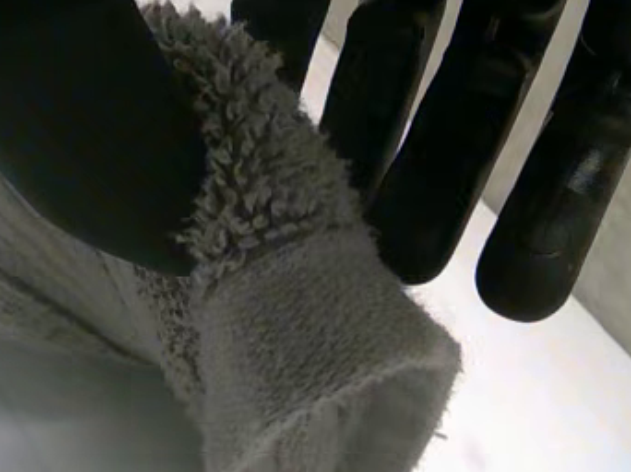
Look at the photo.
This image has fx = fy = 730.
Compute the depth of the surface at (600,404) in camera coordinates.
499 millimetres.

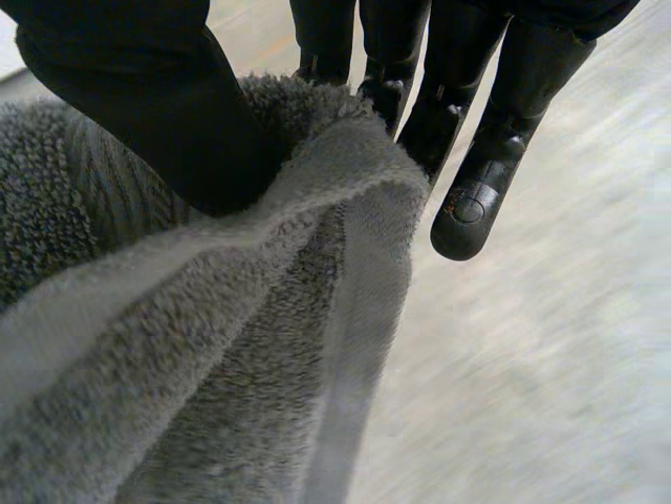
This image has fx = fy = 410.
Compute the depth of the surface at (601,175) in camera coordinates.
601 millimetres.

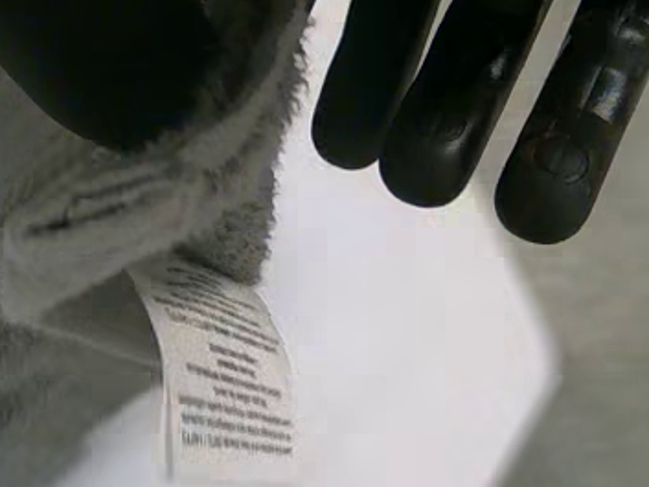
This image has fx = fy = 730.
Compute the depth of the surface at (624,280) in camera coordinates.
706 millimetres.

